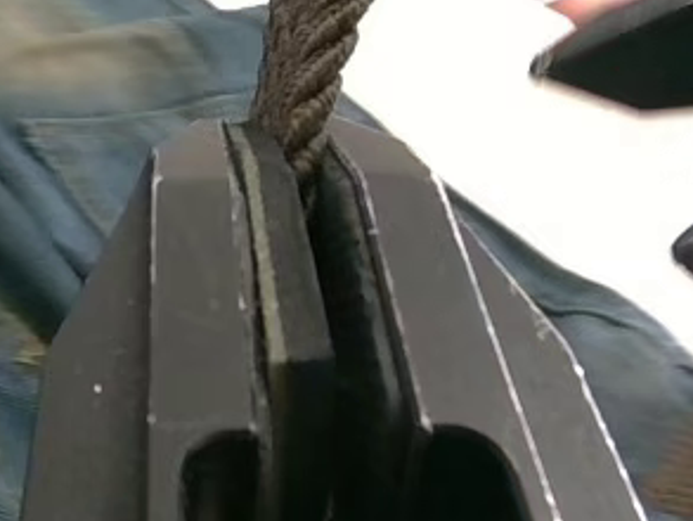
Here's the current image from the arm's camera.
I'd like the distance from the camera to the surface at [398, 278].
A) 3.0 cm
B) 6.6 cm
B)
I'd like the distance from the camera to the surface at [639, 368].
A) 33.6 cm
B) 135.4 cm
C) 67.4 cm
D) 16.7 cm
A)
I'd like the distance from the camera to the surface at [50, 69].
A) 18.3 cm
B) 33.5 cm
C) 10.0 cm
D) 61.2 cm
B)
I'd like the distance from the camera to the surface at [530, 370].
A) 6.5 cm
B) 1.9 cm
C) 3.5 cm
A)
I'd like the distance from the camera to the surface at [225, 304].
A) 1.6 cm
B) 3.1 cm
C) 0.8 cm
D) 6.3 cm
D)
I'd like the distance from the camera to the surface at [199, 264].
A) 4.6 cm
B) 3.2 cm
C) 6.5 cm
C)
